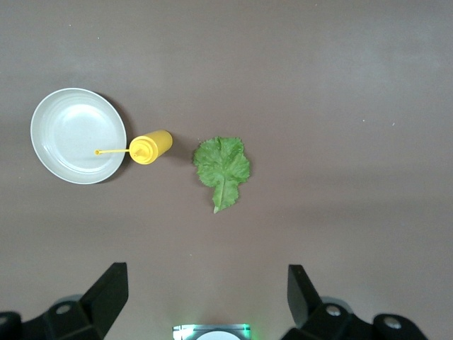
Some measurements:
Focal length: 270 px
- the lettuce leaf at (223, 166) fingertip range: 0.424 meters
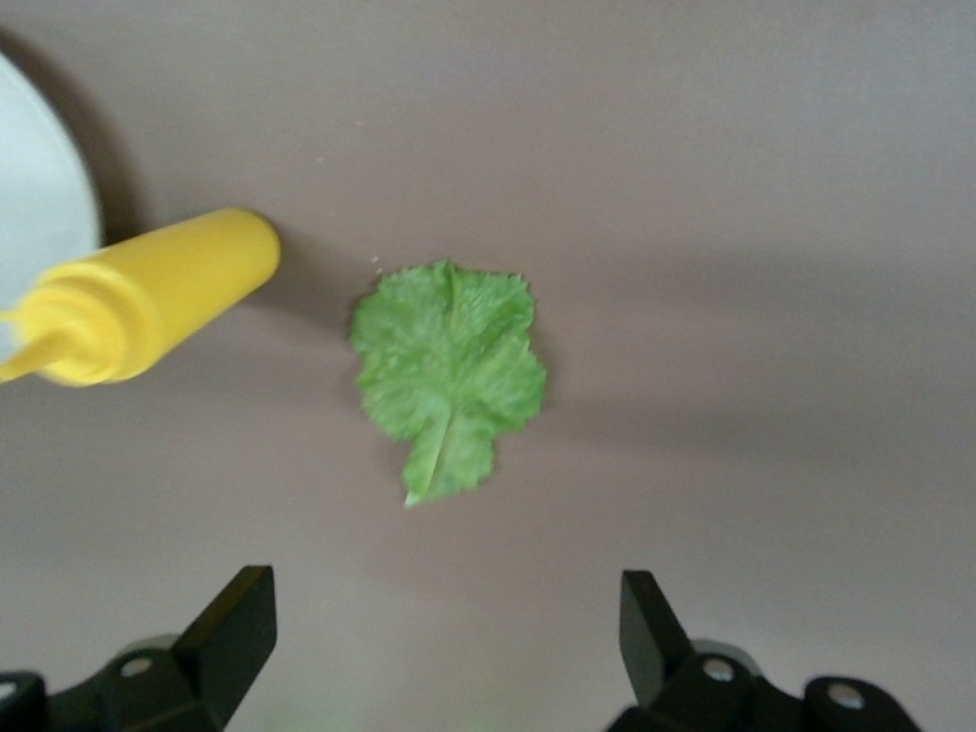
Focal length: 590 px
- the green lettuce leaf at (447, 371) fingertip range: 0.198 meters
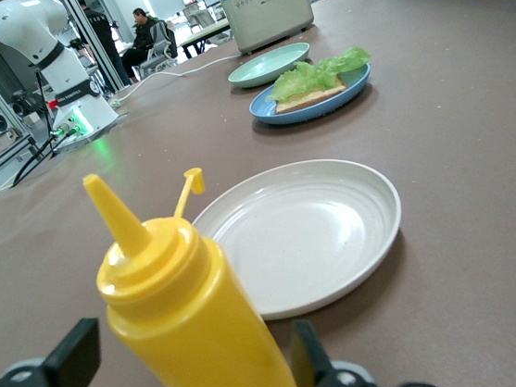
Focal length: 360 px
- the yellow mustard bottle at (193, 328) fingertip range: 0.060 meters
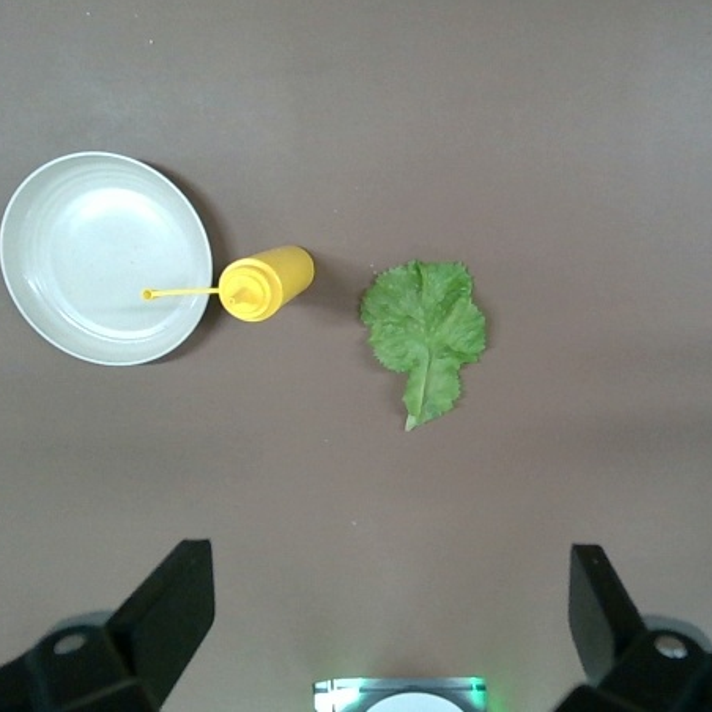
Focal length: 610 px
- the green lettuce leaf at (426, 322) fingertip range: 0.425 meters
